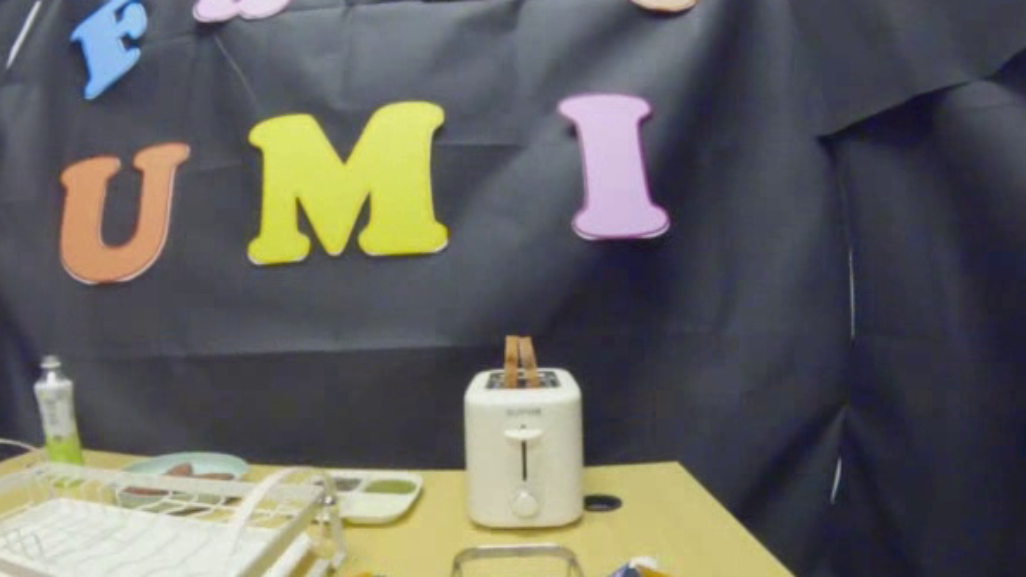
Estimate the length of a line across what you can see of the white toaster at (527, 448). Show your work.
Real size ≈ 11.3 cm
Edges: (465, 448), (581, 448)
Size in the image = 581 - 465 = 116 px
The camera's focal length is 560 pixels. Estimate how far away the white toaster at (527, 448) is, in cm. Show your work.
Distance = focal length * real size / size in the image = 560 * 11.3 / 116 = 54.6 cm
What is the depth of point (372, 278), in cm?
84.4
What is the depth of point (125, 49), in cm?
75.6
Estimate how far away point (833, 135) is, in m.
0.792
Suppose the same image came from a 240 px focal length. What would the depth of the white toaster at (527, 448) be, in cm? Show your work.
Distance = focal length * real size / size in the image = 240 * 11.3 / 116 = 23.4 cm
